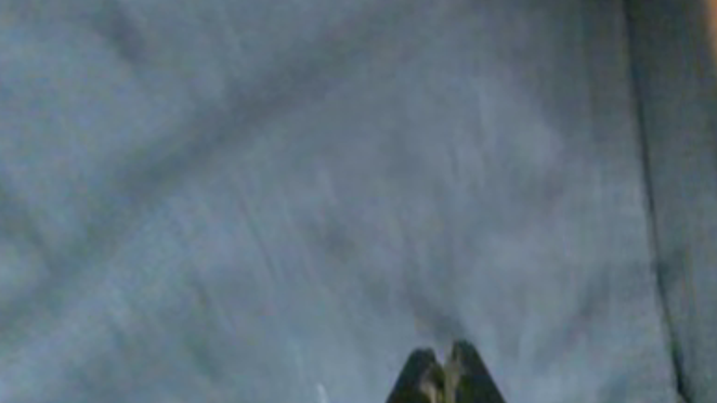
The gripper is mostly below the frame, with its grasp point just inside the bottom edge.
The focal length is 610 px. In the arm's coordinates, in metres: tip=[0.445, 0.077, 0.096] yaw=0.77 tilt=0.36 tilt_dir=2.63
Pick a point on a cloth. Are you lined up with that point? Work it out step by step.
Cloth: pixel (288, 117)
Going straight down, the gripper lands at: (474, 253)
Gap right in the picture ≈ -0.062 m
Gap up in the picture ≈ 0.044 m
Picture right, in the arm's axes = (cos(yaw), sin(yaw)) = (cos(0.77), sin(0.77)) = (0.718, 0.696)
Picture up, in the arm's axes = (-sin(yaw), cos(yaw)) = (-0.696, 0.718)
Move = gap right × picture right + gap up × picture up = -0.062 × (0.718, 0.696) + 0.044 × (-0.696, 0.718) = (-0.075, -0.012) m
Target = tip + move = (0.445, 0.077) + (-0.075, -0.012) = (0.370, 0.065) m
Length of the move = √((-0.075)² + (-0.012)²) = 0.076 m
Lined up (within 0.02 m)? 0.076 ≥ 0.02, so no
